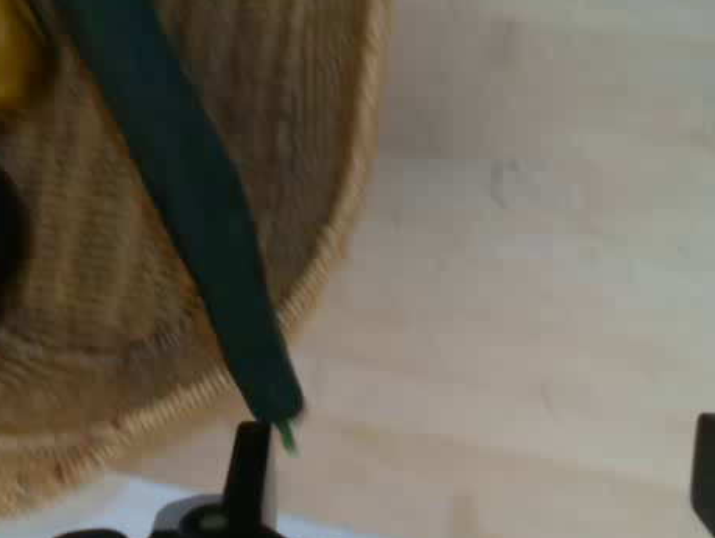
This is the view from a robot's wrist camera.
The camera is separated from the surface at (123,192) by 43.3 cm.
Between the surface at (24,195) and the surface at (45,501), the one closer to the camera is the surface at (45,501).
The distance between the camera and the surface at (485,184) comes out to 41.9 cm.
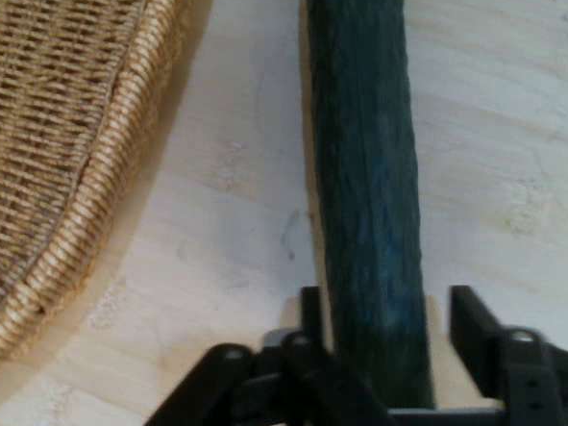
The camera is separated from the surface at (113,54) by 26.4 cm.
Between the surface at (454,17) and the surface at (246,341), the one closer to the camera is the surface at (246,341).
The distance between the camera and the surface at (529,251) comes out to 22.8 cm.
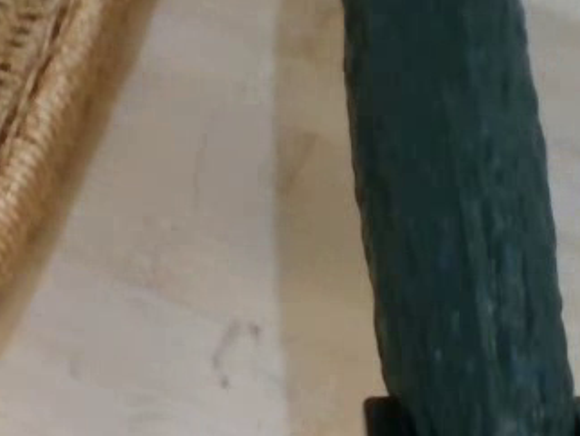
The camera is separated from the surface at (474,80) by 17.2 cm.
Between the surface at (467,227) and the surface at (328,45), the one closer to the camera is the surface at (467,227).
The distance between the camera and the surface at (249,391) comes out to 31.9 cm.
